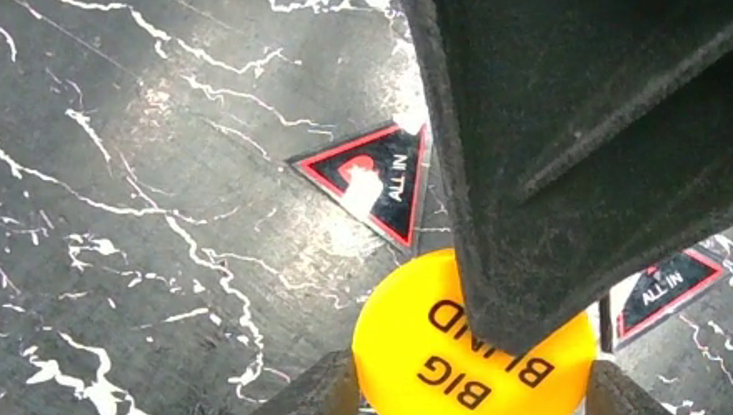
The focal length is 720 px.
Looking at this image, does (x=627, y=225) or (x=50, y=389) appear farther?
(x=50, y=389)

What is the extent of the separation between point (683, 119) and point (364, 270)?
227 mm

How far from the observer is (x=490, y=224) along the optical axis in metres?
0.112

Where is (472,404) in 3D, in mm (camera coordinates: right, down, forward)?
(22, 40, 143)

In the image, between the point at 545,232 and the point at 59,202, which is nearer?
the point at 545,232

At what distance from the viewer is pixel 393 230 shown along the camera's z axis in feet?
1.019

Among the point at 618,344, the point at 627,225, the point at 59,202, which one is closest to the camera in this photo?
the point at 627,225

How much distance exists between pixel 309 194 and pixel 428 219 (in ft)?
0.173

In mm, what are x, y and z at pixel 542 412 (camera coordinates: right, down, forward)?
(36, 42, 142)

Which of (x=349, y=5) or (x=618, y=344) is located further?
(x=349, y=5)

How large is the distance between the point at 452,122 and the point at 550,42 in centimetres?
1.7

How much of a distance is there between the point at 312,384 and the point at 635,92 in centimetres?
7.0

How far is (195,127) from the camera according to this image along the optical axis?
1.079ft

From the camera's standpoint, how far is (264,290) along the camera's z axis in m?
0.317

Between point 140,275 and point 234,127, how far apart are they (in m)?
0.074

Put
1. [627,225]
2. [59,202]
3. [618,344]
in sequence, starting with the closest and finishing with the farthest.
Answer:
1. [627,225]
2. [618,344]
3. [59,202]

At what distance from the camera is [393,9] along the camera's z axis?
13.08 inches

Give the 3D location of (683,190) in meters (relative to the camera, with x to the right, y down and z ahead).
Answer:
(0.047, -0.003, 0.102)

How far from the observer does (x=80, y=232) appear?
32.5 cm

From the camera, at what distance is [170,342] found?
31.6 cm

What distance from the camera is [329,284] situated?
1.035ft

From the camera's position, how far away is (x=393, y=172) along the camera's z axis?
1.032 feet

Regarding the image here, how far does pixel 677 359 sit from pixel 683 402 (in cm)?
2.0
